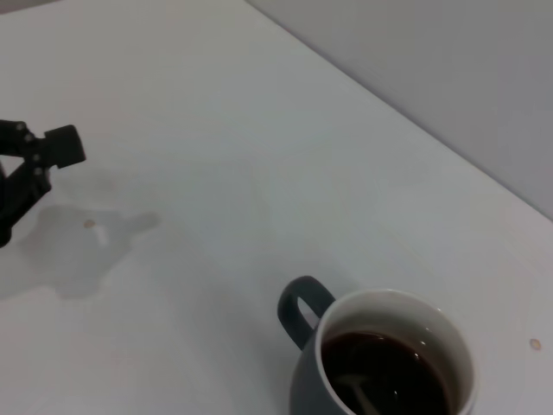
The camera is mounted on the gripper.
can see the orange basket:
No
which farther the spot at 55,89 vs the spot at 291,220:
spot at 55,89
depth reading for the liquid (meters):
0.283
